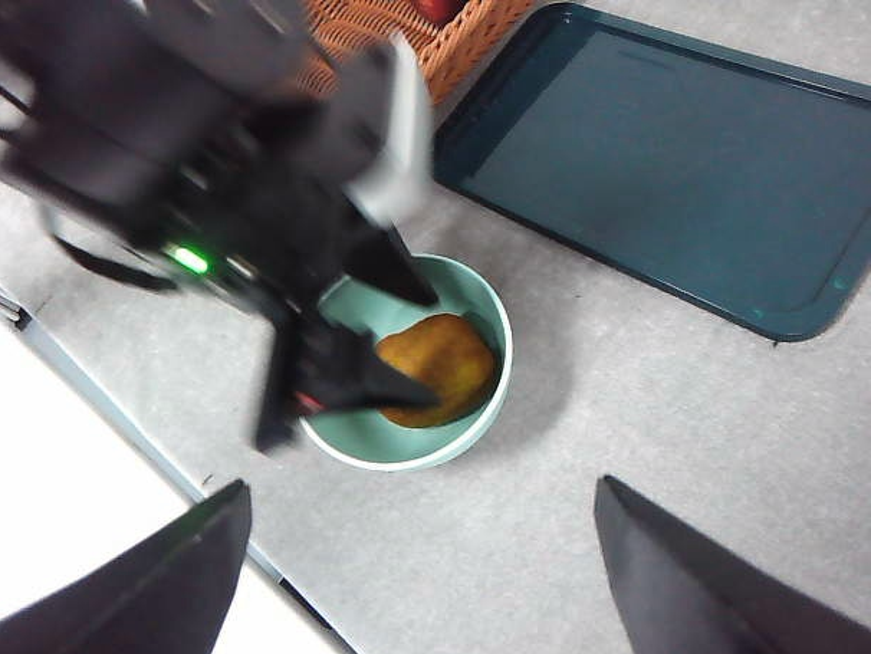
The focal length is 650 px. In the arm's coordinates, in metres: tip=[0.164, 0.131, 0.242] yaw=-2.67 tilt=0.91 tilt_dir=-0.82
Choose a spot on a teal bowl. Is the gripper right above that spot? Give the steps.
Teal bowl: pixel (361, 437)
Spot straight below the gripper: (572, 617)
Gap right in the image ≈ -0.099 m
Gap up in the image ≈ 0.086 m
Image right, in the arm's axes = (cos(yaw), sin(yaw)) = (cos(-2.67), sin(-2.67)) = (-0.891, -0.454)
Image up, in the arm's axes = (-sin(yaw), cos(yaw)) = (0.454, -0.891)
Move = gap right · image right + gap up · image up = -0.099 · (-0.891, -0.454) + 0.086 · (0.454, -0.891) = (0.127, -0.032) m
New position = tip + move = (0.164, 0.131) + (0.127, -0.032) = (0.291, 0.099) m
Distance to move = √(0.127² + (-0.032)²) = 0.131 m
Lined up (within 0.02 m)? 0.131 ≥ 0.02, so no
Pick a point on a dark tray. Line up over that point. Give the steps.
Dark tray: pixel (703, 166)
Spot straight below the gripper: (572, 617)
Gap right in the image ≈ 0.101 m
Gap up in the image ≈ 0.242 m
Image right, in the arm's axes = (cos(yaw), sin(yaw)) = (cos(-2.67), sin(-2.67)) = (-0.891, -0.454)
Image up, in the arm's axes = (-sin(yaw), cos(yaw)) = (0.454, -0.891)
Move = gap right · image right + gap up · image up = 0.101 · (-0.891, -0.454) + 0.242 · (0.454, -0.891) = (0.020, -0.261) m
New position = tip + move = (0.164, 0.131) + (0.020, -0.261) = (0.184, -0.130) m
Distance to move = √(0.020² + (-0.261)²) = 0.262 m
Lined up already (within 0.02 m)? 0.262 ≥ 0.02, so no
